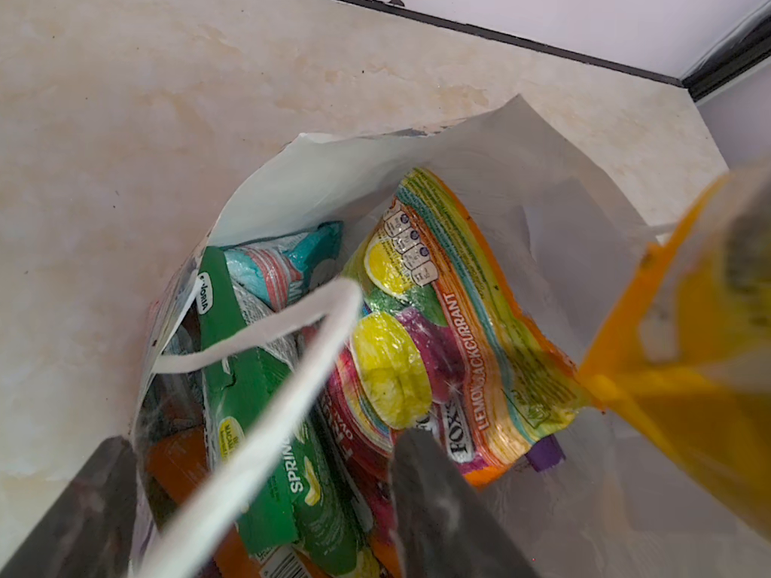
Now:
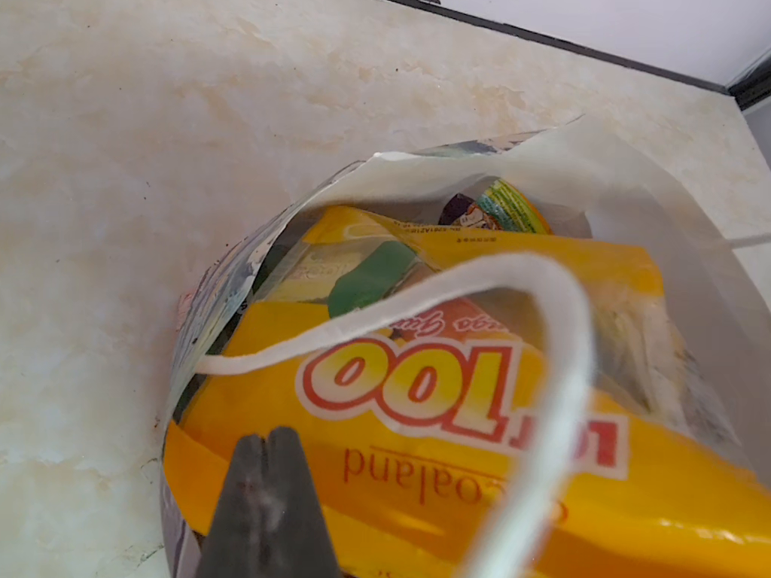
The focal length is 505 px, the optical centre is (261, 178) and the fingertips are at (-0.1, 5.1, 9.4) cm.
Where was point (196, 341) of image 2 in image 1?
[155, 343]
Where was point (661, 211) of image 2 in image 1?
[590, 199]
